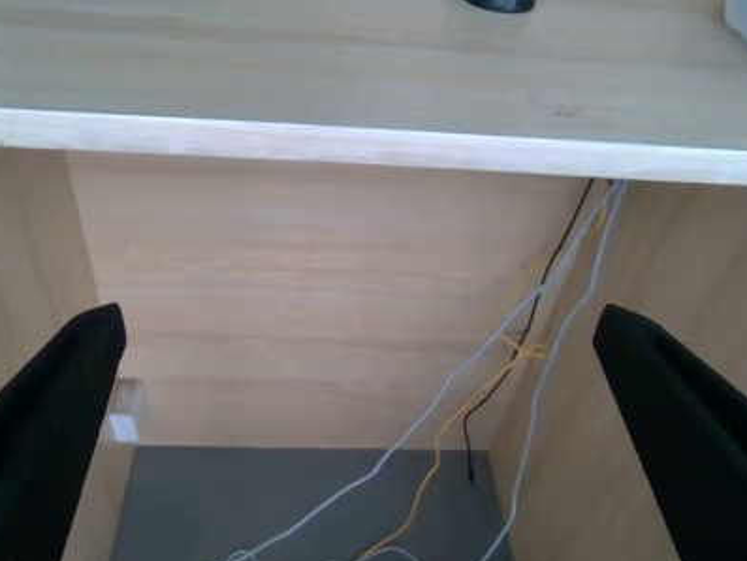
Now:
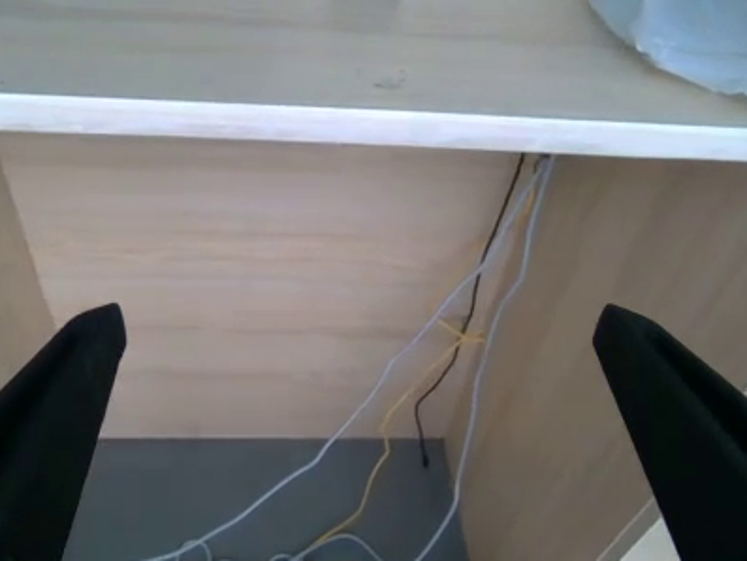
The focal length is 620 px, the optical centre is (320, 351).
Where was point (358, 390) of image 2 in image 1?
[407, 402]
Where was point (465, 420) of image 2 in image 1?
[516, 434]
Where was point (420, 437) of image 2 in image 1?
[467, 450]
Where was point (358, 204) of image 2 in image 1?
[425, 218]
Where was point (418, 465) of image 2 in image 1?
[464, 478]
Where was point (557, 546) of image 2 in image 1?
out of view
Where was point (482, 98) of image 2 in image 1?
[663, 132]
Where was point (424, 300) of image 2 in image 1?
[481, 314]
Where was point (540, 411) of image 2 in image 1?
[609, 429]
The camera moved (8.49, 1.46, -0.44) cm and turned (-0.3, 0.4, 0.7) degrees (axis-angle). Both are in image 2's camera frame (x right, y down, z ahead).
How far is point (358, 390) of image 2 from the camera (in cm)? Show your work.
Match in image 1: (407, 402)
Lens distortion: small
With the camera's turn undone = (407, 402) rotated by (0.3, -0.4, -0.7) degrees = (403, 398)
Parallax in x = 403 - 358 = 45 px
Pixels from centre = 403 - 320 = 83 px
Depth = (focal length × move right - pixels from centre × move ahead) / parallax = (620 × 8.49 - 83 × (-0.44)) / 45 = (5263.8 - (-36.52)) / 45 = 5300.32 / 45 = 117.8 cm
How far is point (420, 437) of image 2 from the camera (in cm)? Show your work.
Match in image 1: (467, 450)
Lens distortion: small
With the camera's turn undone = (467, 450) rotated by (0.3, -0.4, -0.7) degrees = (463, 445)
Parallax in x = 463 - 420 = 43 px
Pixels from centre = 463 - 320 = 143 px
Depth = (focal length × move right - pixels from centre × move ahead) / parallax = (620 × 8.49 - 143 × (-0.44)) / 43 = (5263.8 - (-62.92)) / 43 = 5326.72 / 43 = 123.9 cm
